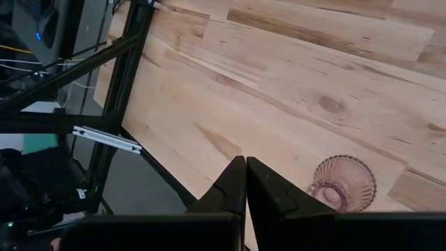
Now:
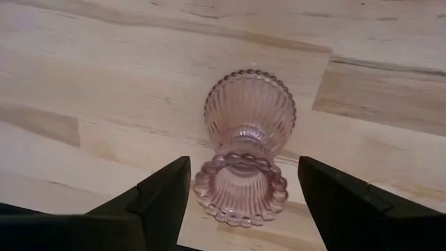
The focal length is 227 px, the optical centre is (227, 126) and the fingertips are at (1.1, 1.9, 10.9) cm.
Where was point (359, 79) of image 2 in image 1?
[428, 188]
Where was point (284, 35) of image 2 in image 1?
[378, 145]
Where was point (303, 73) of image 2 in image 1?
[385, 170]
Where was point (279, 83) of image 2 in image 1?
[368, 170]
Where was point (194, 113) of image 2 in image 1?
[309, 171]
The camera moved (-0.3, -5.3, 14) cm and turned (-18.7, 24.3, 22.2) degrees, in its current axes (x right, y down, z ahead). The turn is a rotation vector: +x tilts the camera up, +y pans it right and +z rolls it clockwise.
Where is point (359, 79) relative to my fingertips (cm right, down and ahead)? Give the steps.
Match in image 1: (428, 188)
Lens distortion: small
Corrected for the turn = (428, 188) rotated by (18.7, -24.3, -22.2) degrees = (294, 61)
Parallax in x = 294 − 359 = -65 px
Pixels from centre = 294 − 227 = 67 px
Depth = (focal length × move right − pixels from centre × move ahead) ÷ parallax = (227 × (-0.3) − 67 × 14) ÷ (-65) = (-68.1 − 938) ÷ (-65) = -1006.1 ÷ (-65) = 15.5 cm
Right of the camera = (x − centre x) × depth ÷ focal length = (359 − 227) × 15.5 ÷ 227 = 9.0 cm
Down from the camera = (y − centre y) × depth ÷ focal length = (79 − 126) × 15.5 ÷ 227 = -3.2 cm
From the fingertips = (right, down, depth) − fingertips = (9.0, -3.2, 15.5) − (1.1, 1.9, 10.9) = (7.9, -5.1, 4.6) cm
Between the fingers? no
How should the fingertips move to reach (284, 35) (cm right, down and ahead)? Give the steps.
Match in image 1: (378, 145)
Lens distortion: small
Corrected for the turn = (378, 145) rotated by (18.7, -24.3, -22.2) degrees = (253, 38)
Parallax in x = 253 − 284 = -31 px
Pixels from centre = 253 − 227 = 26 px
Depth = (focal length × move right − pixels from centre × move ahead) ÷ parallax = (227 × (-0.3) − 26 × 14) ÷ (-31) = (-68.1 − 364) ÷ (-31) = -432.1 ÷ (-31) = 13.9 cm
Right of the camera = (x − centre x) × depth ÷ focal length = (284 − 227) × 13.9 ÷ 227 = 3.5 cm
Down from the camera = (y − centre y) × depth ÷ focal length = (35 − 126) × 13.9 ÷ 227 = -5.6 cm
From the fingertips = (right, down, depth) − fingertips = (3.5, -5.6, 13.9) − (1.1, 1.9, 10.9) = (2.4, -7.5, 3.0) cm
Between the fingers? no
